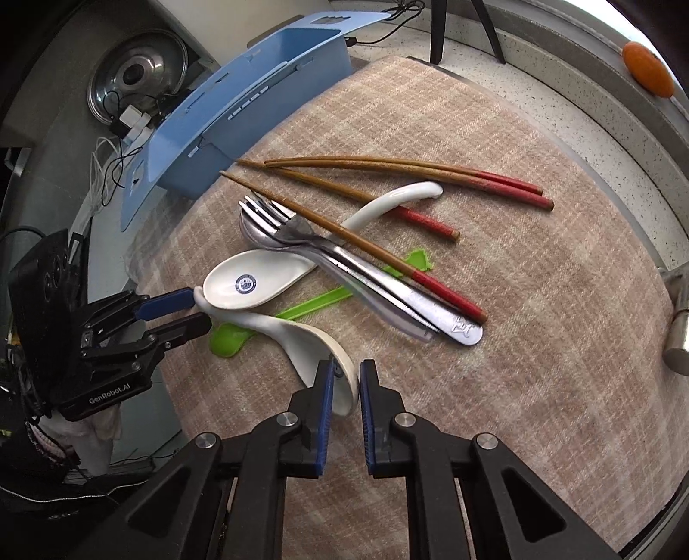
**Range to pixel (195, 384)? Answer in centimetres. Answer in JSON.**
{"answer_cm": 19.4}

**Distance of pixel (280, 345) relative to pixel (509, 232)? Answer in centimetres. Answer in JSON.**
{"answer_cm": 16.1}

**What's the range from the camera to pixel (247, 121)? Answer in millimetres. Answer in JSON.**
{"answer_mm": 206}

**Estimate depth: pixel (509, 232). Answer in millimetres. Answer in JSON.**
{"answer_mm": 134}

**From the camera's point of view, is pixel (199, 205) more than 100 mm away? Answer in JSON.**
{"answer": true}

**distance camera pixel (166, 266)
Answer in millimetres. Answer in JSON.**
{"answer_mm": 231}

